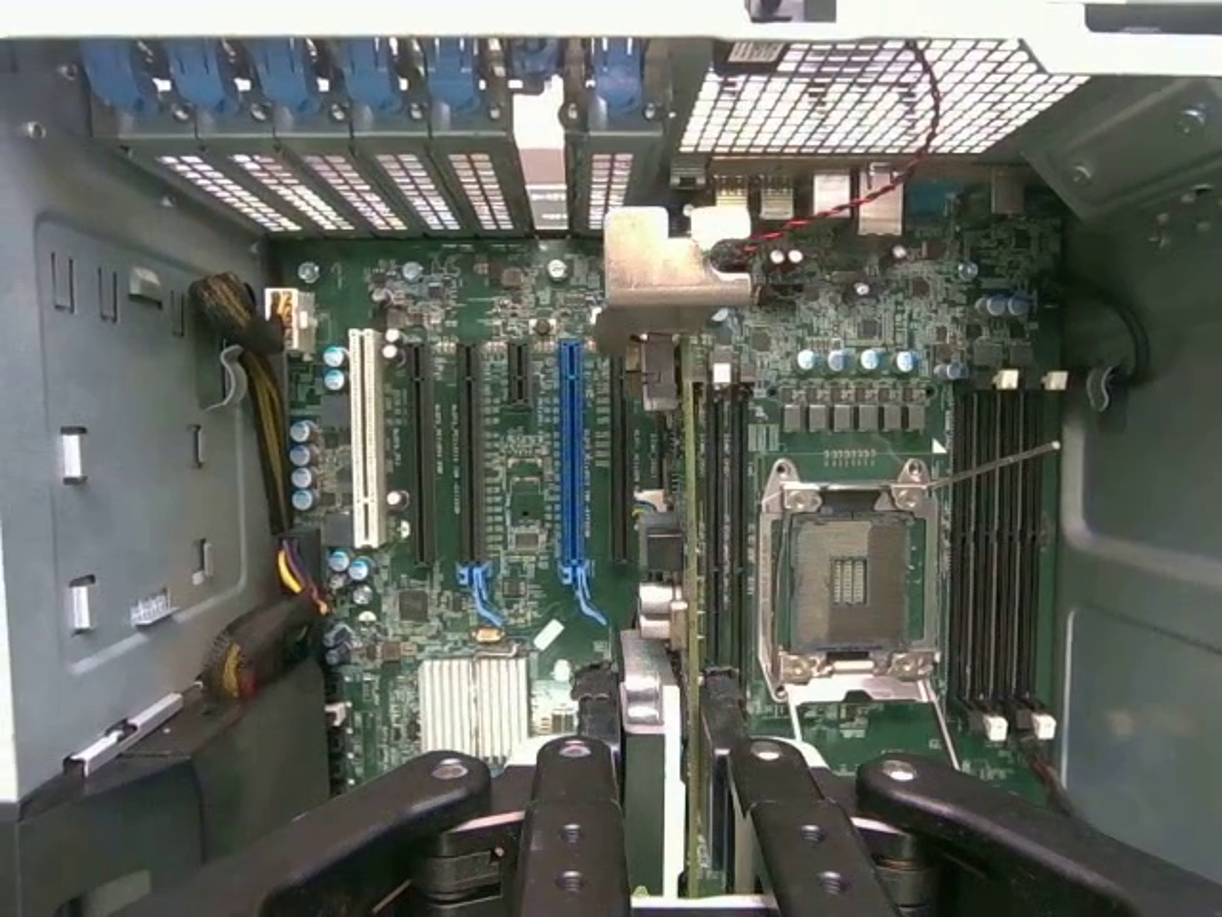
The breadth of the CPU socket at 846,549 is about 7.8 cm.
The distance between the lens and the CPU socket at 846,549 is 31.3 cm.
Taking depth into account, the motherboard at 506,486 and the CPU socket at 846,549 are 14.3 cm apart.
